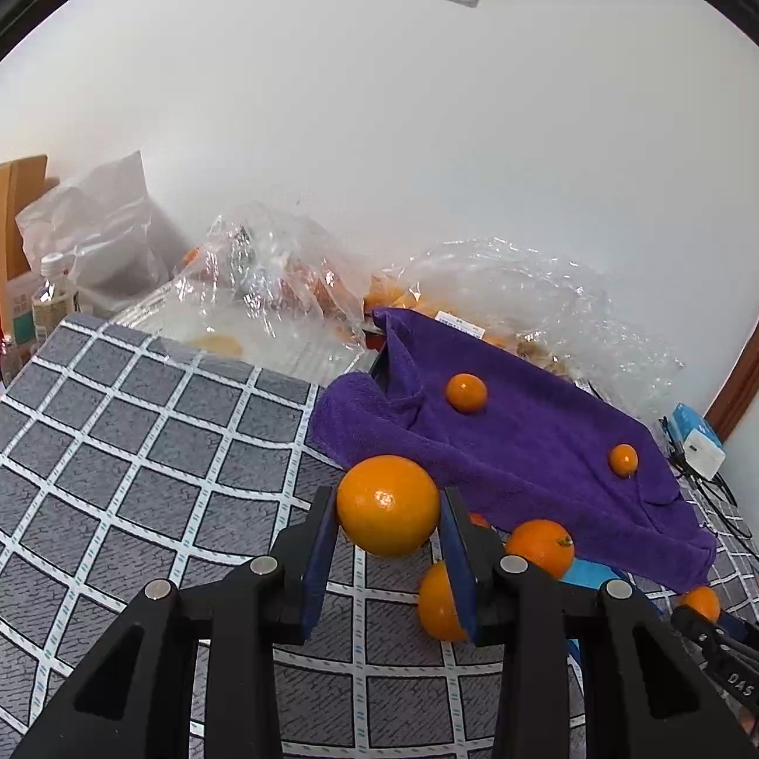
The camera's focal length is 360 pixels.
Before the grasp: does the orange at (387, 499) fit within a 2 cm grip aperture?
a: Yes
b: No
b
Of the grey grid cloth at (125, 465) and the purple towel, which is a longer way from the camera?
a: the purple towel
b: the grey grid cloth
a
